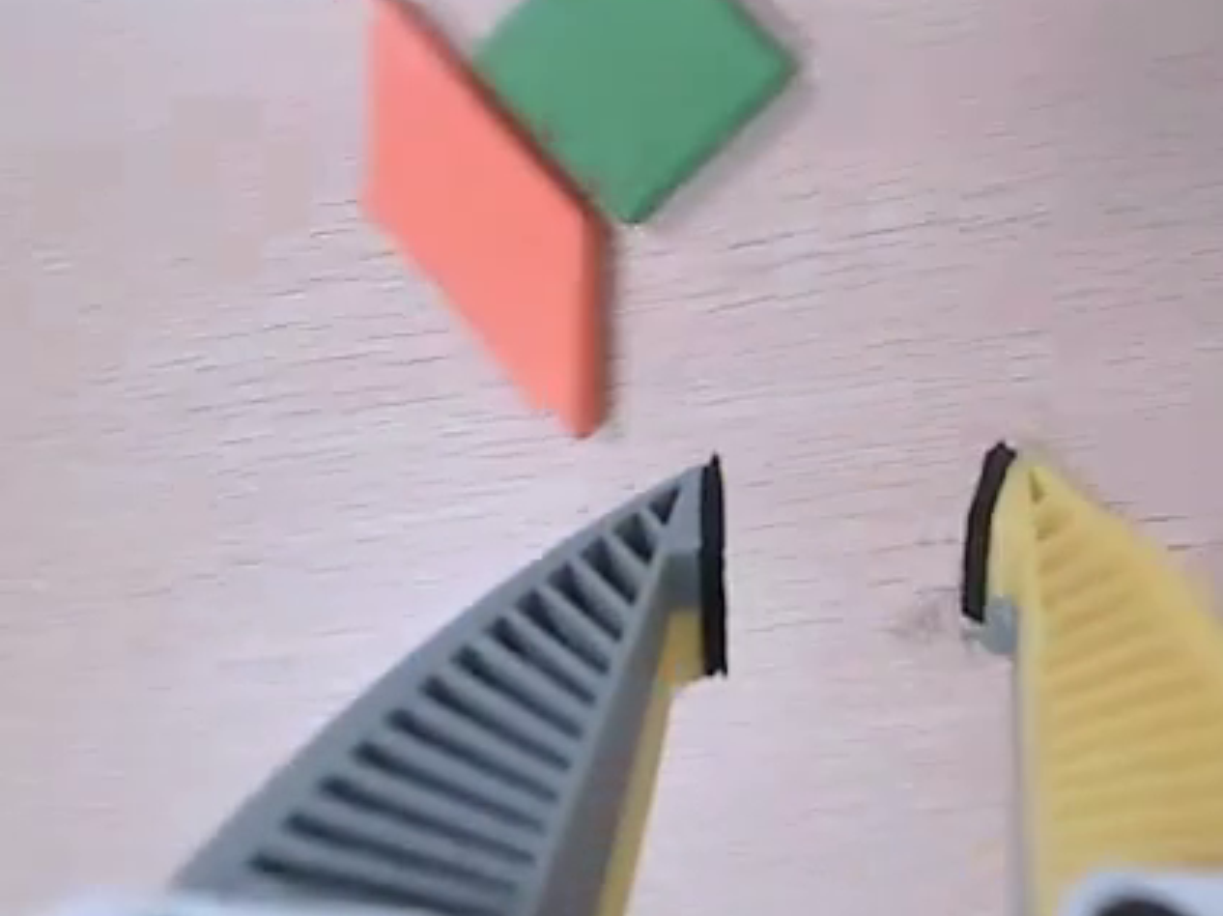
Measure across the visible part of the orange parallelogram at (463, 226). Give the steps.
Real span ≈ 2.7 cm
Edges: (416, 267), (546, 156)
Span in the image = √((546 - 416)² + (267 - 156)²) = 171 px
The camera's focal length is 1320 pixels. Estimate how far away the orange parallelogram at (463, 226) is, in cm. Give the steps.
Distance = focal length × real span / span in the image = 1320 × 2.7 / 171 = 20.8 cm
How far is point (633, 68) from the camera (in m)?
0.198
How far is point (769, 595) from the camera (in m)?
0.210
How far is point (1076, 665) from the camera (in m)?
0.098
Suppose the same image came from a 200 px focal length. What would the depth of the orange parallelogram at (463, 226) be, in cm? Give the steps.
Distance = focal length × real span / span in the image = 200 × 2.7 / 171 = 3.2 cm
